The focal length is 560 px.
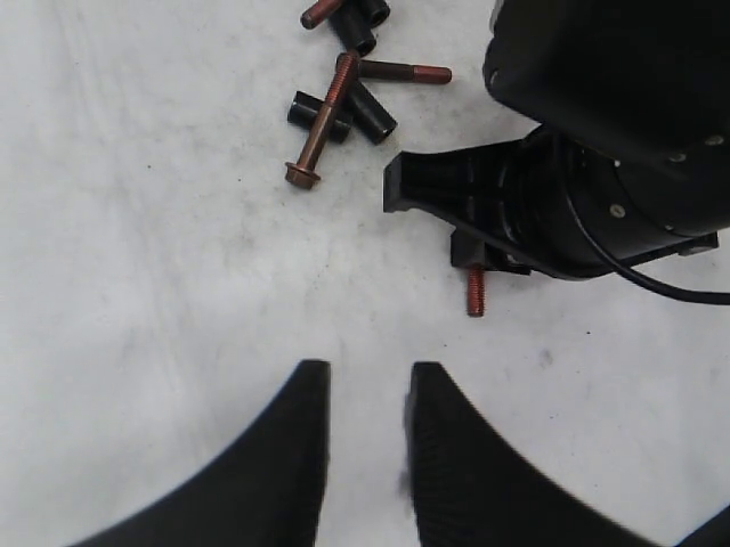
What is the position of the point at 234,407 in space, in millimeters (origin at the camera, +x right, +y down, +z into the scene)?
(-61, 73, 261)

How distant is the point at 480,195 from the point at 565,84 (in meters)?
0.10

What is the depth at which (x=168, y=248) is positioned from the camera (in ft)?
0.90

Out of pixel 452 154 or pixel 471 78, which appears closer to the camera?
pixel 452 154

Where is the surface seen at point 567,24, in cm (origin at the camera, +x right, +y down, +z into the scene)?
(4.5, -5.0, 12.6)

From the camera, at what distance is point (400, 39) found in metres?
0.35

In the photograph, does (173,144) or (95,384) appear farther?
(173,144)

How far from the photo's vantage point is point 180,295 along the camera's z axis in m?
0.27

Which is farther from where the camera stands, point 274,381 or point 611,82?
point 274,381

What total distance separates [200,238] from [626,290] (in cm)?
25.6

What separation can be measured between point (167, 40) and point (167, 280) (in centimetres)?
13.3

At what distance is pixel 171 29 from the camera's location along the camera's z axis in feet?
1.01

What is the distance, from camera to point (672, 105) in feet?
0.45

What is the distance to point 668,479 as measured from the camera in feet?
1.06

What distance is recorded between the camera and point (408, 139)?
0.34 metres

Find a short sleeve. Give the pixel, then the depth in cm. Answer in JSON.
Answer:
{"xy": [308, 113], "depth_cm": 30.2}

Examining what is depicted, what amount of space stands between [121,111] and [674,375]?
1.140 ft

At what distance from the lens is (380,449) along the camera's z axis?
10.89 inches
